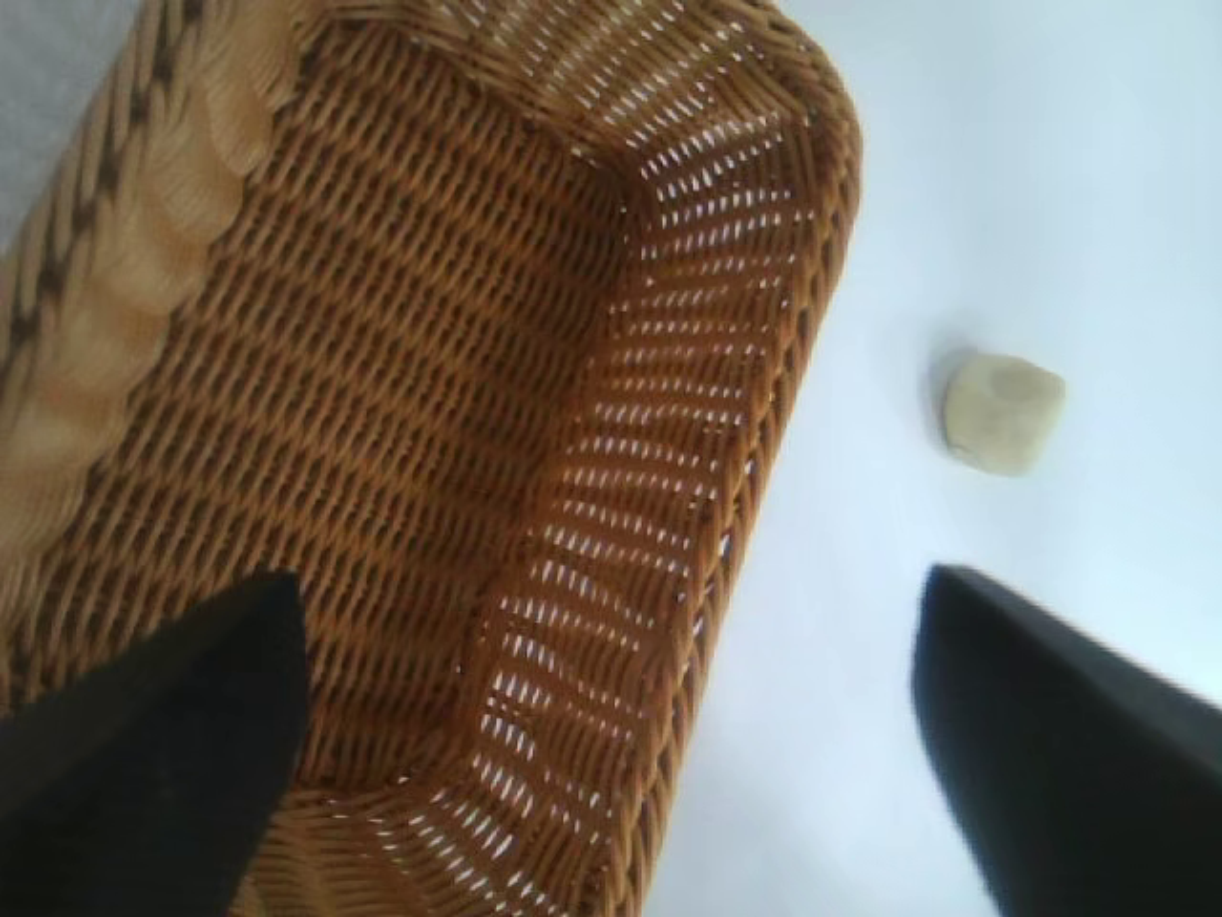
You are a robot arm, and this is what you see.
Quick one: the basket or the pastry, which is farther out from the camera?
pastry
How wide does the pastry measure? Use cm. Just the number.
5.1
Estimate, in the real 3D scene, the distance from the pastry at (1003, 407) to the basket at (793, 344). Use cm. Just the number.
23.0
